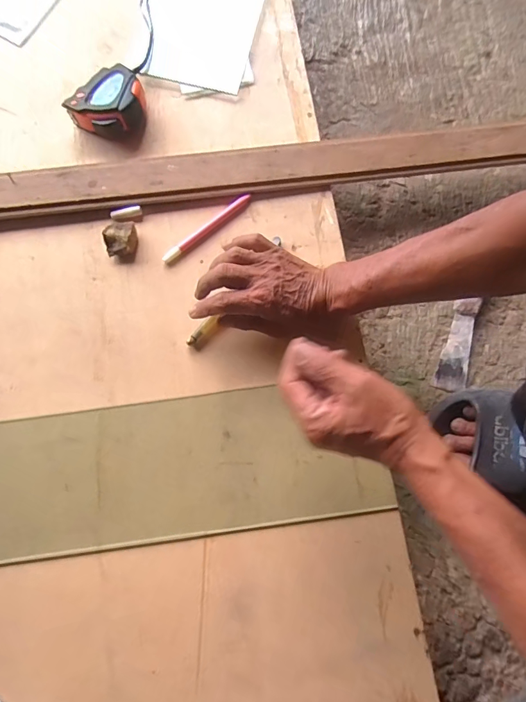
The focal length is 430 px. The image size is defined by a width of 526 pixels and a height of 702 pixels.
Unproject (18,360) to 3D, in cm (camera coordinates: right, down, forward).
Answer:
(-27.7, 1.1, 48.7)

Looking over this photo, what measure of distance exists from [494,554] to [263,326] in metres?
0.286

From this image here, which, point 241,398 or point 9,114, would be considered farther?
point 9,114

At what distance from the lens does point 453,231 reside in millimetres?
374

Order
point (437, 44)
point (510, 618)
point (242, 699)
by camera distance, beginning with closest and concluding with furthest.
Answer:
point (510, 618) → point (242, 699) → point (437, 44)

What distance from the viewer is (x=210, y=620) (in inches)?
17.22

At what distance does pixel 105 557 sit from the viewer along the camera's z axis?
0.450 m

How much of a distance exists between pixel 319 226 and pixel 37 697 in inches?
22.86

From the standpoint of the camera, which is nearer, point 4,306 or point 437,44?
point 4,306

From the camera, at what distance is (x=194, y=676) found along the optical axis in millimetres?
430

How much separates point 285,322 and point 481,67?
18.96 inches

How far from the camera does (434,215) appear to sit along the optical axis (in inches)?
22.29

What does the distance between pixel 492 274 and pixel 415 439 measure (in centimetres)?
16.0

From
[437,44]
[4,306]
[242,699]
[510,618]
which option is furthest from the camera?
[437,44]

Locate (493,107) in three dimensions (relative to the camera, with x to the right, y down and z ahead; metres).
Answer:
(0.317, -0.334, 0.588)

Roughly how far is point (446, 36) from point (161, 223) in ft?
1.623

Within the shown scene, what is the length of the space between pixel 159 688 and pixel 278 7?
2.653ft

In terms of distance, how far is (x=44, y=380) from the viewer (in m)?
0.482

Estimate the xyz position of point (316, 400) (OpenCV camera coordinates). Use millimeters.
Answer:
(43, 40, 342)

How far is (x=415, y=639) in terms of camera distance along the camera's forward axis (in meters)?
0.435

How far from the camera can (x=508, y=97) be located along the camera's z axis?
59.1cm

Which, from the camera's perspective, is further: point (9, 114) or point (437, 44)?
point (437, 44)

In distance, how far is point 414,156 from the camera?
1.690ft
